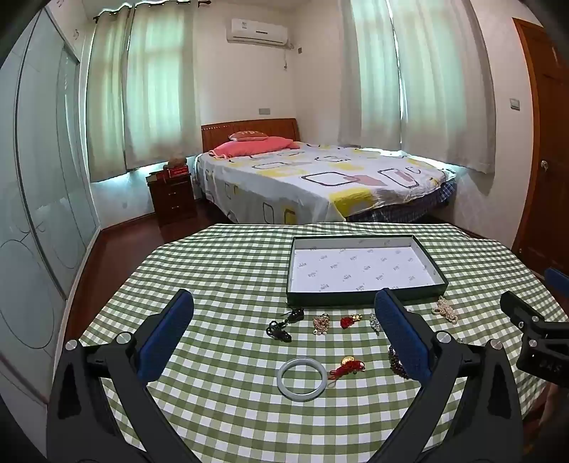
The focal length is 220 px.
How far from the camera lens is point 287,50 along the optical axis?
7.952ft

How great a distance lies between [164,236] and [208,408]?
6.402 feet

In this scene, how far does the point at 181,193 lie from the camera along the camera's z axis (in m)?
2.064

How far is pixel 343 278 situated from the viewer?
45.6 centimetres

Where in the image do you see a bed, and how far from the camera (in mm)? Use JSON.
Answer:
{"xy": [320, 177], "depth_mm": 992}

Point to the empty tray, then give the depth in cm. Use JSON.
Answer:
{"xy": [362, 298], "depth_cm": 37.2}

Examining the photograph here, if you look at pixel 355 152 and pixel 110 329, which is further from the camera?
pixel 355 152

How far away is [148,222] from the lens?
2201 millimetres

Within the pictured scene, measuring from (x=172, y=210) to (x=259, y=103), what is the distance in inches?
70.51

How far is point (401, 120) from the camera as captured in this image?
1.647 meters

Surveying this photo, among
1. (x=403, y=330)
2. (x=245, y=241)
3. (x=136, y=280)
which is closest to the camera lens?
(x=403, y=330)

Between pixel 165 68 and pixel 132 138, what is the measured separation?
880mm

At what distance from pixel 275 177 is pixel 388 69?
5.359 ft

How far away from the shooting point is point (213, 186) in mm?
1826

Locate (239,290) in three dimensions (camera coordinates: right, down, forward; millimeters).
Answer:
(-95, 127, 445)

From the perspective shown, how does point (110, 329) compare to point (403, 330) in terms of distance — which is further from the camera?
point (110, 329)

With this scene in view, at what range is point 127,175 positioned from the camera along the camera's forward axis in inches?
76.71

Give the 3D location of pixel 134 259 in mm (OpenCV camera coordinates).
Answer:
(-1250, 245, 1504)

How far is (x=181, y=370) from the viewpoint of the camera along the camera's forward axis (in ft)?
0.864
